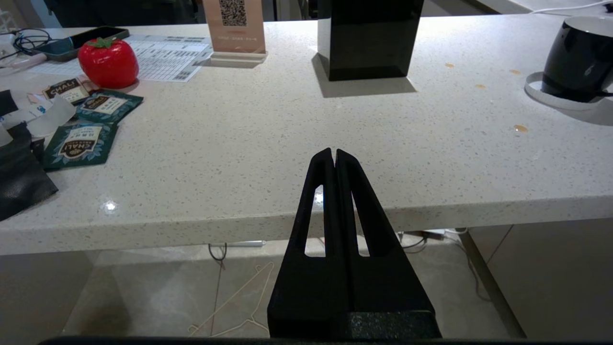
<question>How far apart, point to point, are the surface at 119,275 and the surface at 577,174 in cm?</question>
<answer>142.6</answer>
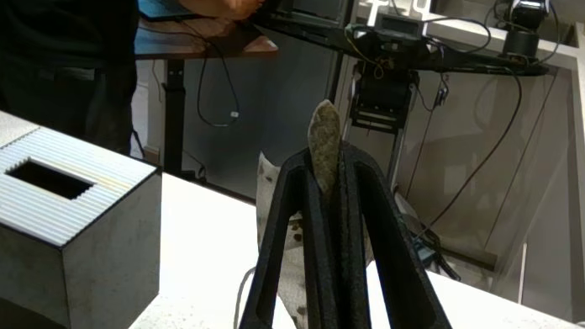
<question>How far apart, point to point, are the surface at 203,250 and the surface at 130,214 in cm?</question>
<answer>17.7</answer>
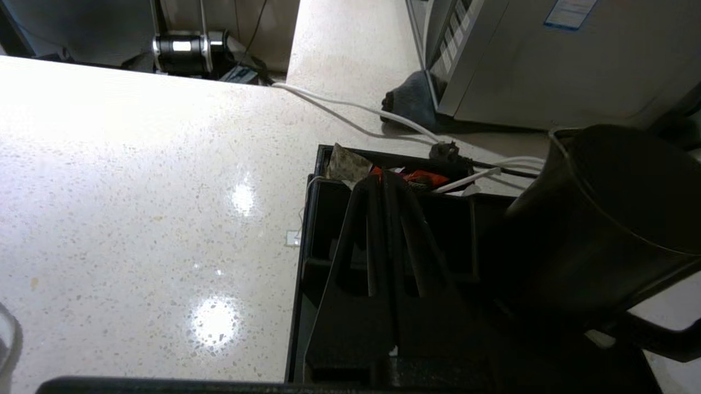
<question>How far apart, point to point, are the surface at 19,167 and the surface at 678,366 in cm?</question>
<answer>74.4</answer>
